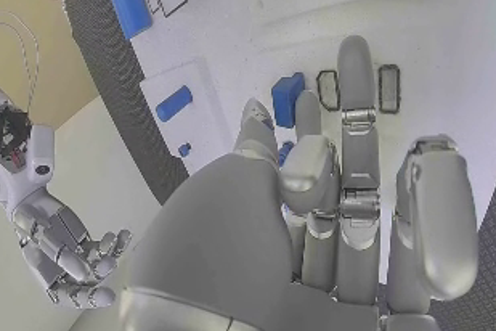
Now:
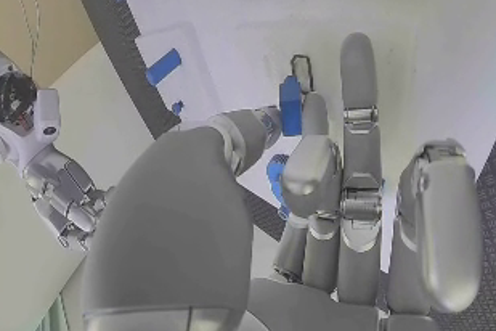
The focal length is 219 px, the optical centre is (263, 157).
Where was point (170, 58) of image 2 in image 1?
[180, 96]
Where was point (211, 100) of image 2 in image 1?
[222, 137]
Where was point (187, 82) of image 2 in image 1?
[196, 121]
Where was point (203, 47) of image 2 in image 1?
[216, 81]
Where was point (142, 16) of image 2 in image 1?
[149, 57]
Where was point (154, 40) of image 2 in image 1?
[163, 80]
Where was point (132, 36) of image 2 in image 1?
[135, 81]
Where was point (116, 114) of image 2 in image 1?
[112, 170]
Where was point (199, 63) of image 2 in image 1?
[212, 98]
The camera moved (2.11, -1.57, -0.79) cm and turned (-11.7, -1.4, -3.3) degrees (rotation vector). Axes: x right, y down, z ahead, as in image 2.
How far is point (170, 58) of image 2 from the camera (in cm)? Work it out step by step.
Match in image 1: (180, 96)
Lens distortion: too large to triangulate
Depth ~ 19.7 cm
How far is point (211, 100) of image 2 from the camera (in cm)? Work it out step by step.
Match in image 1: (222, 137)
Lens distortion: too large to triangulate
Depth ~ 22.5 cm
